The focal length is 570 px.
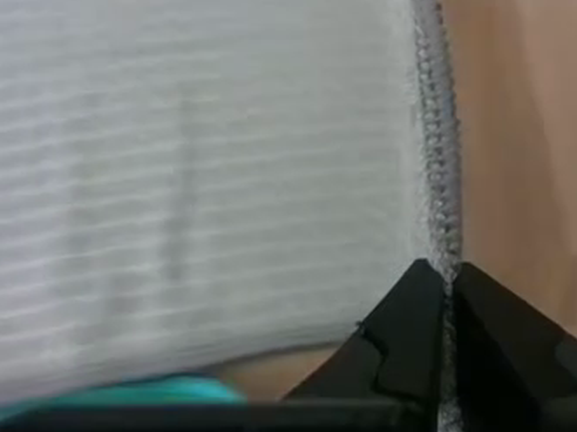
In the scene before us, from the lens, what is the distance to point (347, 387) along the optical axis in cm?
6.1

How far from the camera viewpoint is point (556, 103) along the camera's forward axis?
176mm

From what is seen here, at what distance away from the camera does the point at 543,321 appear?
0.243ft

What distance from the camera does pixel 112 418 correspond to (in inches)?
1.48

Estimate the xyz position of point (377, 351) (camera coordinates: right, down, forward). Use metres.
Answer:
(0.011, 0.017, 0.069)

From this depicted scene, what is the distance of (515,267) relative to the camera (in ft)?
0.562

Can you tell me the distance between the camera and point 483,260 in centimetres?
17.2

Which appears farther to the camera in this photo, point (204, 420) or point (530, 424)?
point (530, 424)

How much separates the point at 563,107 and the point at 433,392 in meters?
0.147

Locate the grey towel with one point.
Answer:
(115, 112)

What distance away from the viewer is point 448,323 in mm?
87

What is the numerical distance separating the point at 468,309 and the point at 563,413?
0.031m

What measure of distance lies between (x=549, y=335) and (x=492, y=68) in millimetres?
132

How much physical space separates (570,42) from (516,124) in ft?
0.121

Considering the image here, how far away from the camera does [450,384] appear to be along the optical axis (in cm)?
9.0

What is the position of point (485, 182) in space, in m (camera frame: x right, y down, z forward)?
(0.063, -0.011, 0.175)
